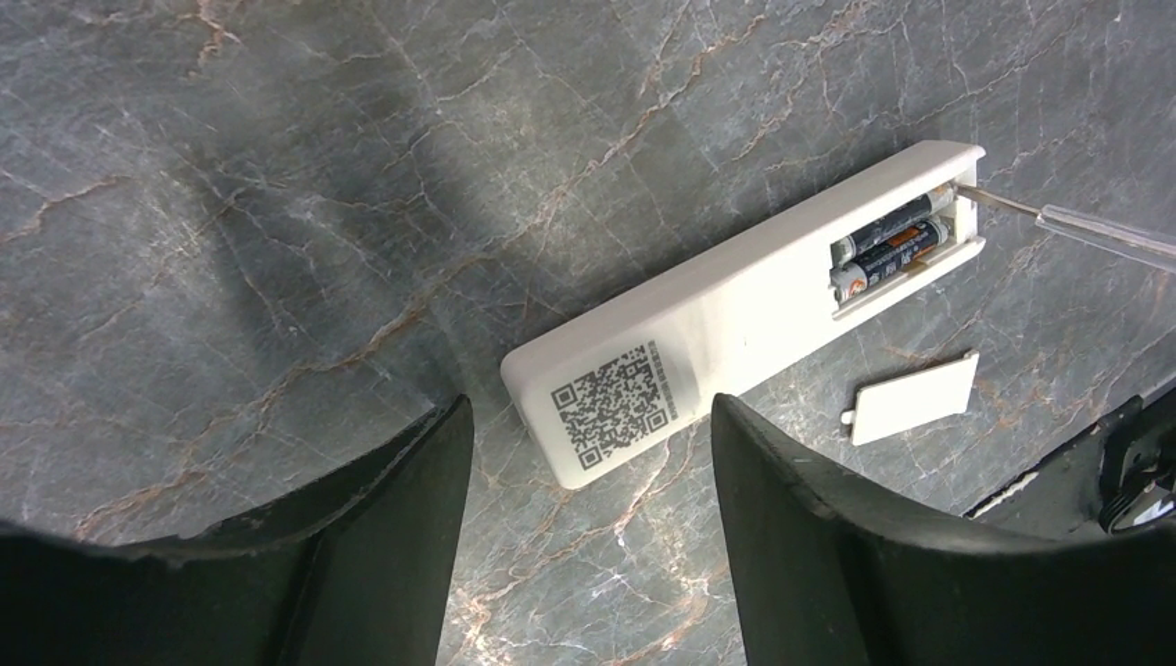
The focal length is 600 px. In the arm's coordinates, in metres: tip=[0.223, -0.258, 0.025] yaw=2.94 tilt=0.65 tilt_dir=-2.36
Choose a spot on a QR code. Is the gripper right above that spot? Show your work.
QR code: at (615, 405)
Going straight down, the gripper lands at: (589, 409)
Offset right in the picture ≈ 0.006 m
Offset up in the picture ≈ 0.002 m
Picture right, in the arm's axes = (cos(yaw), sin(yaw)) = (cos(2.94), sin(2.94)) = (-0.980, 0.200)
Picture up, in the arm's axes = (-sin(yaw), cos(yaw)) = (-0.200, -0.980)
Move = offset right · picture right + offset up · picture up = 0.006 · (-0.980, 0.200) + 0.002 · (-0.200, -0.980) = (-0.006, -0.001) m
Target = tip + move = (0.223, -0.258) + (-0.006, -0.001) = (0.217, -0.259) m
Distance to move = √((-0.006)² + (-0.001)²) = 0.006 m
Lined up (within 0.02 m)? 0.006 < 0.02, so yes
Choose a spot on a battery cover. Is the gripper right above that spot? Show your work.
Battery cover: at (924, 396)
Going straight down, the gripper lands at: (589, 409)
Offset right in the picture ≈ 0.144 m
Offset up in the picture ≈ -0.032 m (as if seen from straight overhead; perspective puts the point's pixel above the landing spot)
Picture right, in the arm's axes = (cos(yaw), sin(yaw)) = (cos(2.94), sin(2.94)) = (-0.980, 0.200)
Picture up, in the arm's axes = (-sin(yaw), cos(yaw)) = (-0.200, -0.980)
Move = offset right · picture right + offset up · picture up = 0.144 · (-0.980, 0.200) + (-0.032) · (-0.200, -0.980) = (-0.135, 0.060) m
Target = tip + move = (0.223, -0.258) + (-0.135, 0.060) = (0.088, -0.198) m
Distance to move = √((-0.135)² + 0.060²) = 0.148 m
Lined up (within 0.02 m)? 0.148 ≥ 0.02, so no
